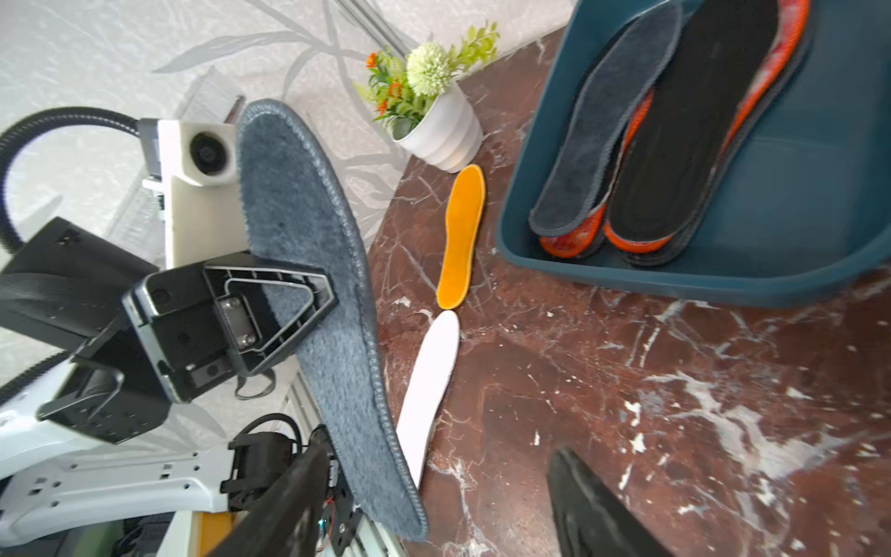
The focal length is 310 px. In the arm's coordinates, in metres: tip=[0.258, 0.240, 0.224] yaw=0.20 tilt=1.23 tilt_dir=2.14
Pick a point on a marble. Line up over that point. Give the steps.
Marble: at (722, 411)
Going straight down, the gripper lands at: (656, 491)
Gap right in the picture ≈ 0.054 m
Gap up in the picture ≈ 0.041 m
Picture right, in the arm's axes = (cos(yaw), sin(yaw)) = (cos(0.20), sin(0.20)) = (0.980, 0.199)
Picture up, in the arm's axes = (-sin(yaw), cos(yaw)) = (-0.199, 0.980)
Move = gap right × picture right + gap up × picture up = 0.054 × (0.980, 0.199) + 0.041 × (-0.199, 0.980) = (0.045, 0.051) m
Target = tip + move = (0.258, 0.240) + (0.045, 0.051) = (0.303, 0.291) m
Distance to move = √(0.045² + 0.051²) = 0.068 m
Lined up before the move (within 0.02 m)? 0.068 ≥ 0.02, so no
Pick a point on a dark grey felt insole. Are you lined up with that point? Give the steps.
Dark grey felt insole: at (623, 76)
Going straight down, the gripper lands at: (656, 491)
Gap right in the picture ≈ 0.100 m (measured in the arm's xy plane; from this camera angle, the point appears left of the landing spot)
Gap up in the picture ≈ 0.330 m
Picture right, in the arm's axes = (cos(yaw), sin(yaw)) = (cos(0.20), sin(0.20)) = (0.980, 0.199)
Picture up, in the arm's axes = (-sin(yaw), cos(yaw)) = (-0.199, 0.980)
Move = gap right × picture right + gap up × picture up = 0.100 × (0.980, 0.199) + 0.330 × (-0.199, 0.980) = (0.032, 0.343) m
Target = tip + move = (0.258, 0.240) + (0.032, 0.343) = (0.290, 0.583) m
Distance to move = √(0.032² + 0.343²) = 0.344 m
Lined up (within 0.02 m)? 0.344 ≥ 0.02, so no
